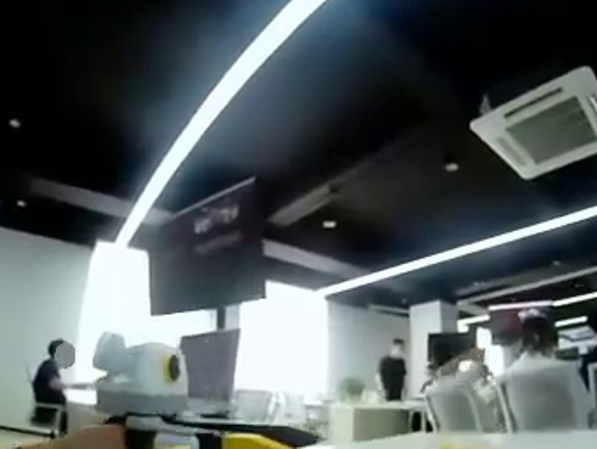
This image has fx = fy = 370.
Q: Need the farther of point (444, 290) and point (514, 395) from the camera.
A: Point (444, 290).
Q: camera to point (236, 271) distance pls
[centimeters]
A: 110 centimetres.
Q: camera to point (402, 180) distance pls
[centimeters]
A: 370 centimetres.
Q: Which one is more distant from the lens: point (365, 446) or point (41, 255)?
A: Point (41, 255).
